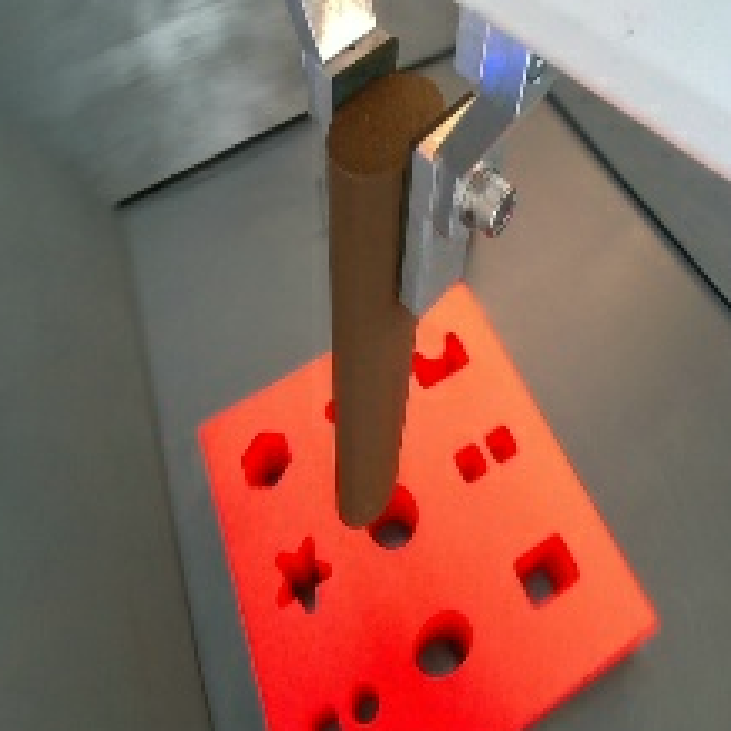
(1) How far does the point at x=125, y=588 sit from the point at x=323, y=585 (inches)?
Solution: 5.4 in
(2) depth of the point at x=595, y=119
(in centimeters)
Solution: 56.2 cm
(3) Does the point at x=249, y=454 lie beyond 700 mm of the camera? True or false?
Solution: false
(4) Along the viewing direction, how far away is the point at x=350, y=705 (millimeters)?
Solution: 304 mm
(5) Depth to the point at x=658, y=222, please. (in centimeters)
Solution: 51.0 cm
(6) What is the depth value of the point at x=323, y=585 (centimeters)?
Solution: 33.2 cm
